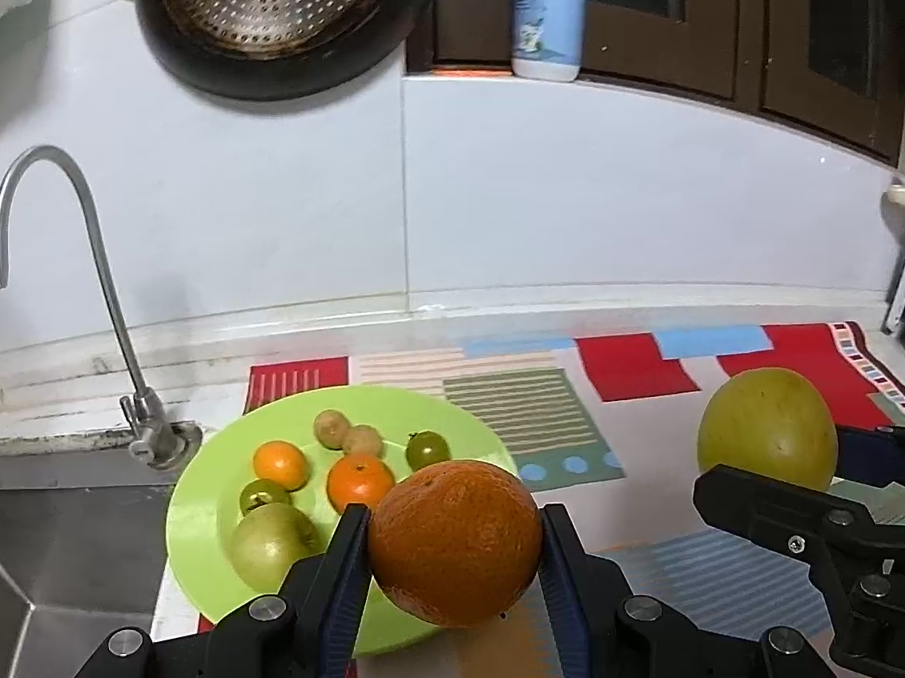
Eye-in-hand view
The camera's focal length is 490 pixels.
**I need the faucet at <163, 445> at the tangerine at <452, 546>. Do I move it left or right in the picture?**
Right

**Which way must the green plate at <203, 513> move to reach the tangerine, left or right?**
Right

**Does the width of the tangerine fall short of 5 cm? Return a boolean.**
True

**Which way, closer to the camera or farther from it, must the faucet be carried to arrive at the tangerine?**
Closer

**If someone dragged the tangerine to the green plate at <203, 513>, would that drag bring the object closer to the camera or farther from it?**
Farther

